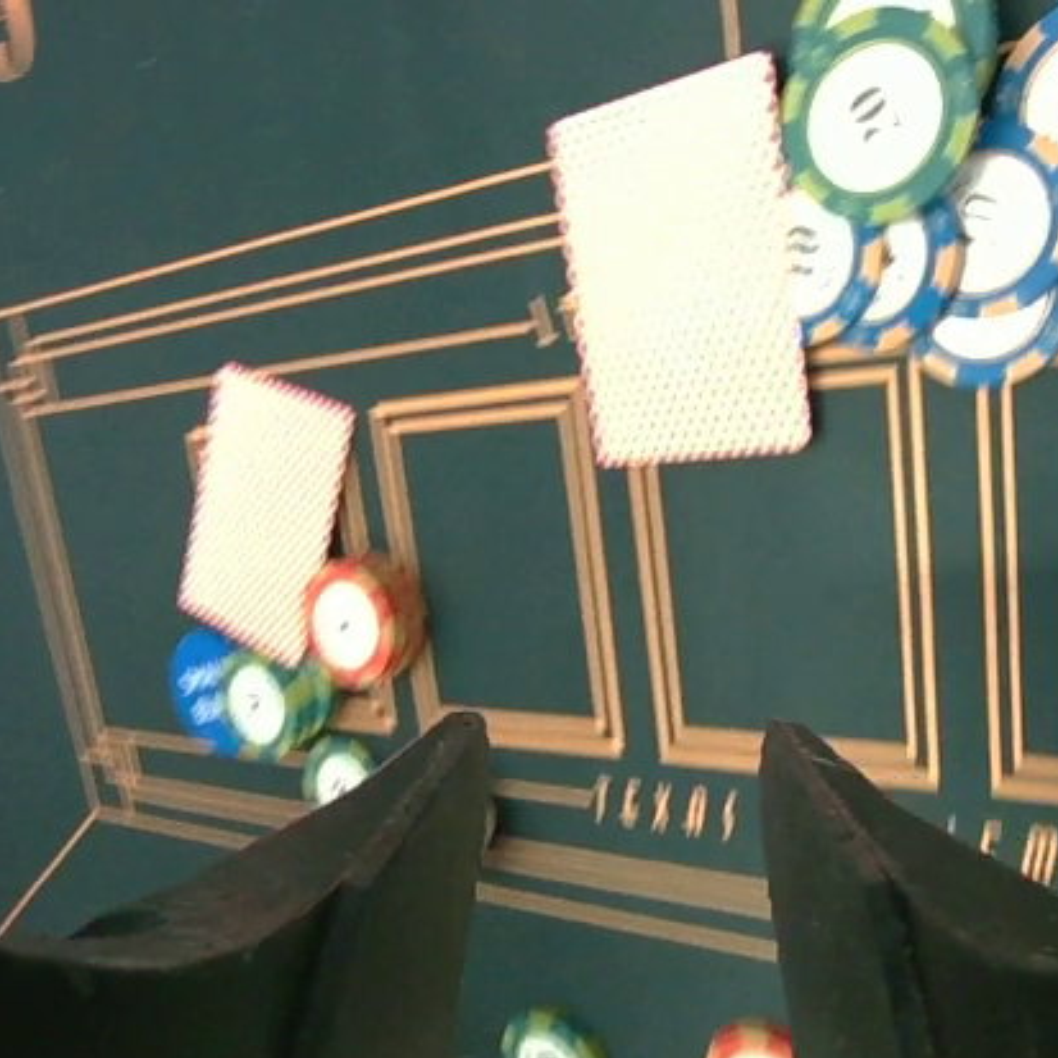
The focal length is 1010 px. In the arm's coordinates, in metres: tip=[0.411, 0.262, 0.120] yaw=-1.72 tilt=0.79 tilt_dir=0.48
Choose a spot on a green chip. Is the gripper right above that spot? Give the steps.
Green chip: at (885, 90)
Spot straight below the gripper: (875, 585)
Error right in the picture ≈ 0.004 m
Error up in the picture ≈ 0.106 m
Picture right, in the arm's axes = (cos(yaw), sin(yaw)) = (cos(-1.72), sin(-1.72)) = (-0.149, -0.989)
Picture up, in the arm's axes = (-sin(yaw), cos(yaw)) = (0.989, -0.149)
Move = error right × picture right + error up × picture up = 0.004 × (-0.149, -0.989) + 0.106 × (0.989, -0.149) = (0.104, -0.020) m
Goal = tip + move = (0.411, 0.262) + (0.104, -0.020) = (0.515, 0.242) m
Distance to move = √(0.104² + (-0.020)²) = 0.106 m
Lined up (within 0.02 m)? 0.106 ≥ 0.02, so no
